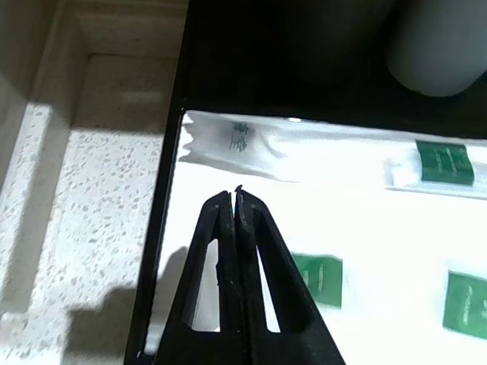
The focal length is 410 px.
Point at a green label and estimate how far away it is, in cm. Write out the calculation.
Pixel: (443, 156)
Edge pixels: (421, 161), (471, 165)
Size in the image = √((471 − 421)² + (165 − 161)²) = 50 px
Physical size ≈ 2.8 cm
Distance from the camera = focal length × physical size ÷ size in the image = 410 × 2.8 ÷ 50 = 23.0 cm
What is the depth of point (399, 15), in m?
0.25
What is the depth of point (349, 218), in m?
0.23
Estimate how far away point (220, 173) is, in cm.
25.7
